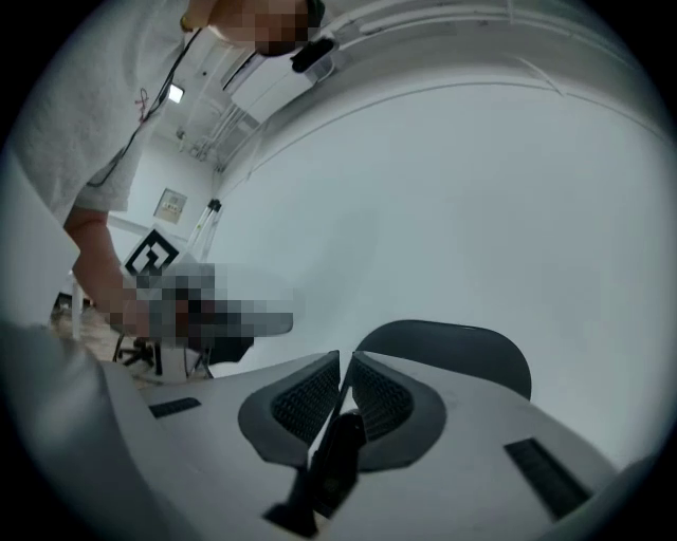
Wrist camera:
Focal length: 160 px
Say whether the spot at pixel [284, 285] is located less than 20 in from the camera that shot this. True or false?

False.

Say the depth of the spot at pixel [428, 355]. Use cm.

I'd say 32.3 cm.

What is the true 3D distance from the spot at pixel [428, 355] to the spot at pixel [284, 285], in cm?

The distance is about 60.6 cm.

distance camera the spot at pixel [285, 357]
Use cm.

The camera is 59.9 cm from the spot at pixel [285, 357].

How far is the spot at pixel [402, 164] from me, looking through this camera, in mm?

Somewhere near 508 mm.

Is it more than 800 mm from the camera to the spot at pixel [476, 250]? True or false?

False.

